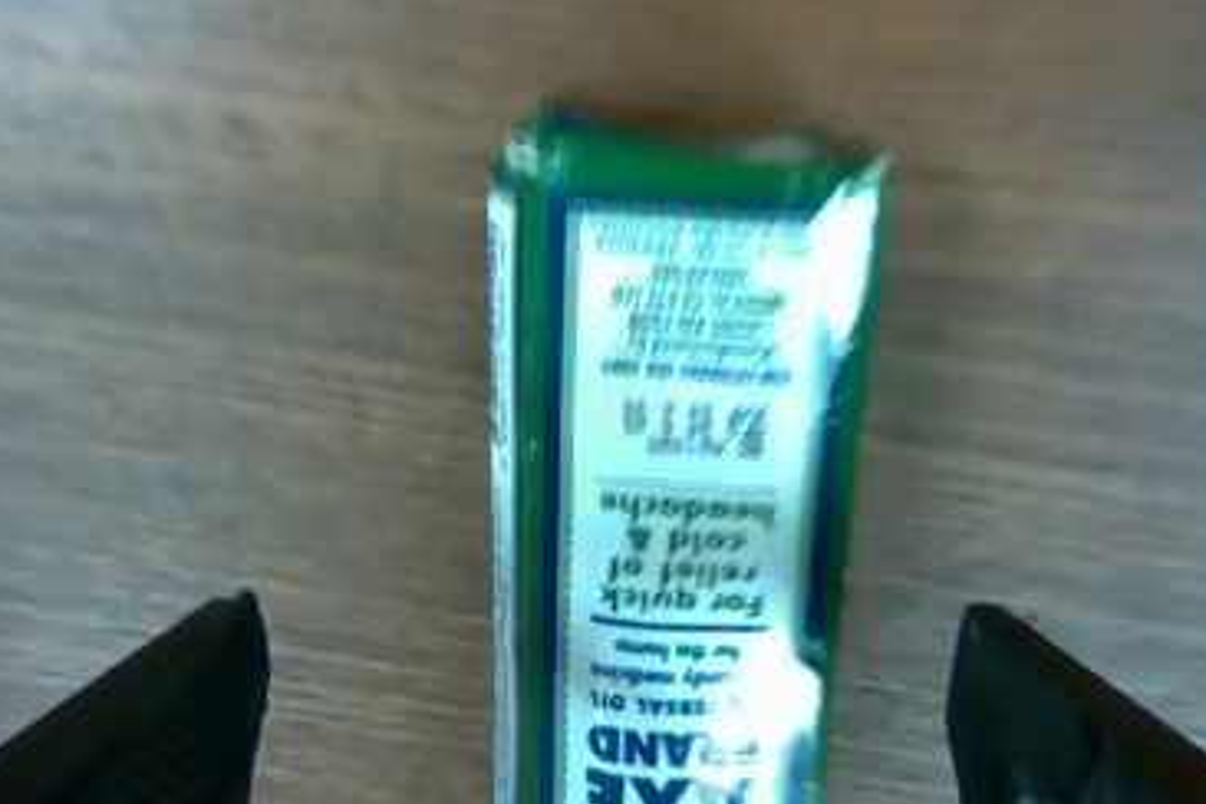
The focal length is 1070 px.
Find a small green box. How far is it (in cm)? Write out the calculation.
Location: (680, 459)
Edges: (495, 476), (849, 511)
Size in pixels = √((849 − 495)² + (511 − 476)²) = 356 px
Real size ≈ 3.3 cm
Distance from the camera = focal length × real size / size in pixels = 1070 × 3.3 / 356 = 9.9 cm
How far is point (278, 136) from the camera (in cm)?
12.0
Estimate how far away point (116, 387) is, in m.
0.127
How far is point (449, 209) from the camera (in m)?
0.121
